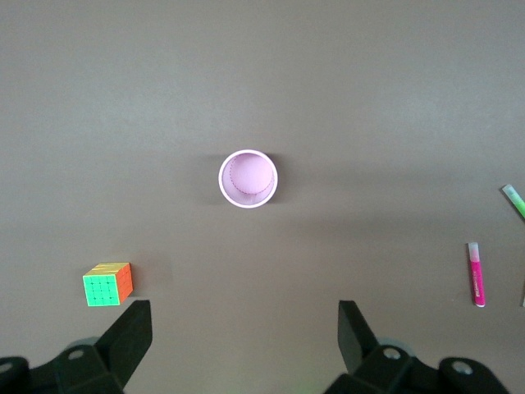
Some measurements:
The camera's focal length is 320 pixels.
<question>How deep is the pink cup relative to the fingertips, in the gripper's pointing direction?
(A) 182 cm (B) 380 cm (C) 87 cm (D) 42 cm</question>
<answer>(D)</answer>
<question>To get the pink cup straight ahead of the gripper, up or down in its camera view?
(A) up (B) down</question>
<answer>(A)</answer>
